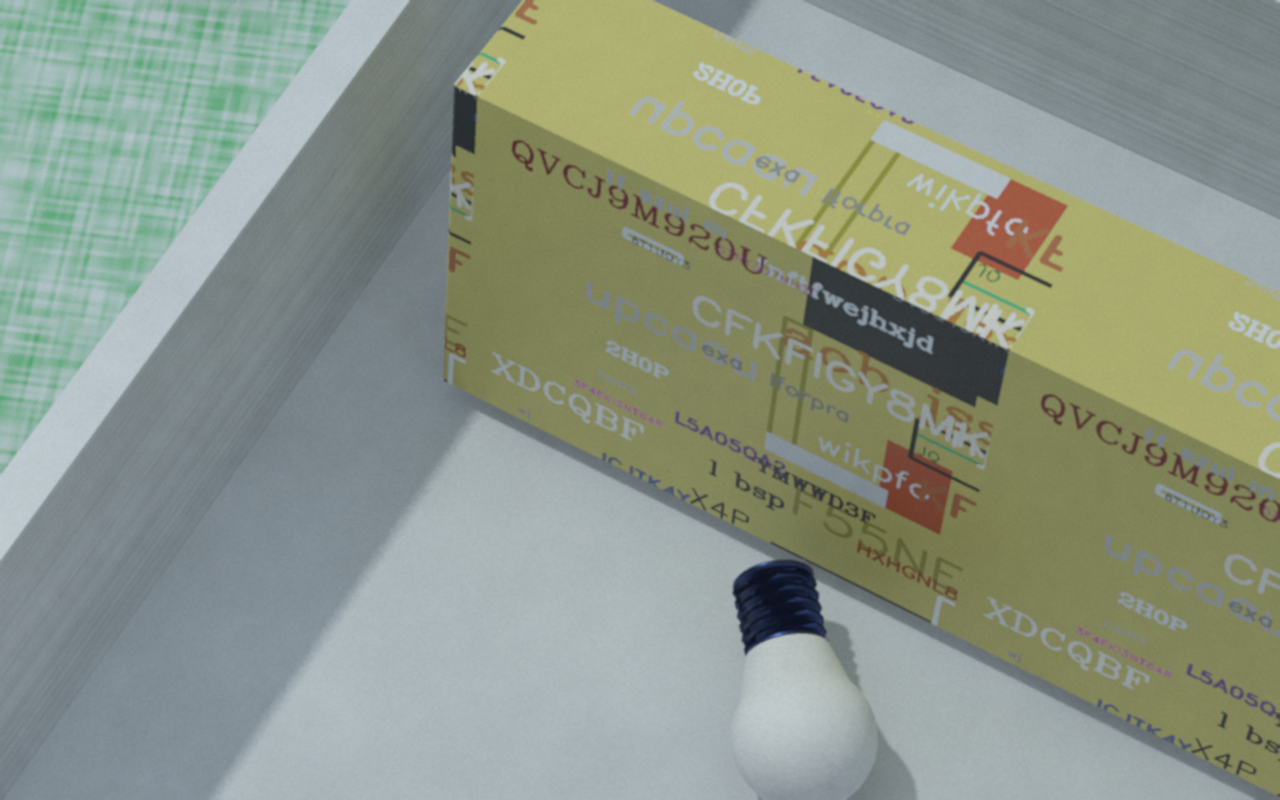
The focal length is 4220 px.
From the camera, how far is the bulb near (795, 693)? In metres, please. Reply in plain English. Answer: Approximately 0.805m.
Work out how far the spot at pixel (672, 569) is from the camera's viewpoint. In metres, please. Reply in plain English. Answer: Somewhere near 0.850m.
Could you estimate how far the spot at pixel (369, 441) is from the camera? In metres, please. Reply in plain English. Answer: I'd estimate 0.865m.
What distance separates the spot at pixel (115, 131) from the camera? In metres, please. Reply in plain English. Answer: Maybe 0.908m.
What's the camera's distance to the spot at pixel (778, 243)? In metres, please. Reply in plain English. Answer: About 0.776m.
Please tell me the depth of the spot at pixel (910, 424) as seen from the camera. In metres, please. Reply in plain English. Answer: Roughly 0.794m from the viewpoint.
